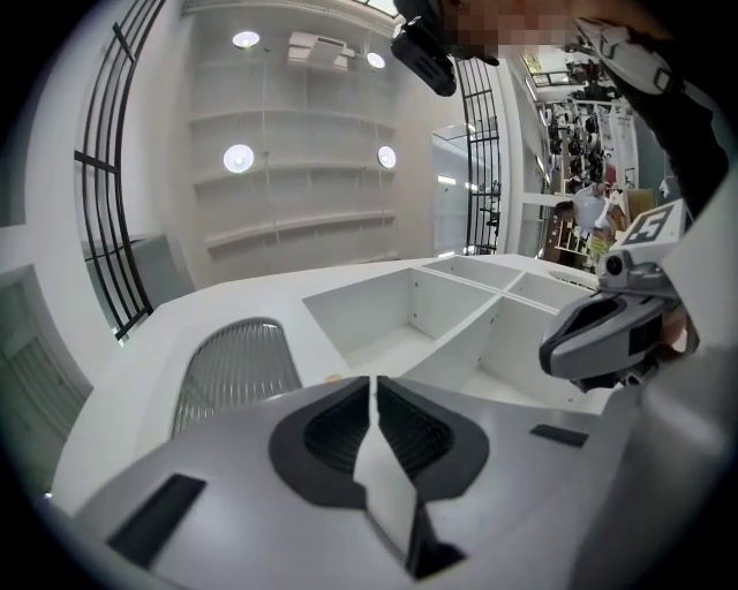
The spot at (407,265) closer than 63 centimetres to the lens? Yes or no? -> No
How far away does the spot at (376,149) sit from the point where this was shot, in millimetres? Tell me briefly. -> Seen from the camera, the spot at (376,149) lies at a depth of 4286 millimetres.
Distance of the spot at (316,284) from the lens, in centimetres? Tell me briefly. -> The depth of the spot at (316,284) is 125.4 centimetres.
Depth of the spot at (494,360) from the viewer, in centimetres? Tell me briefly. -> The camera is separated from the spot at (494,360) by 42.2 centimetres.
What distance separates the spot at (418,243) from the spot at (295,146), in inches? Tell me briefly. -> Measured point to point, the spot at (418,243) and the spot at (295,146) are 178.1 inches apart.
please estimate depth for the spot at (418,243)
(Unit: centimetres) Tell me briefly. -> Measured from the camera, the spot at (418,243) is 567.0 centimetres away.
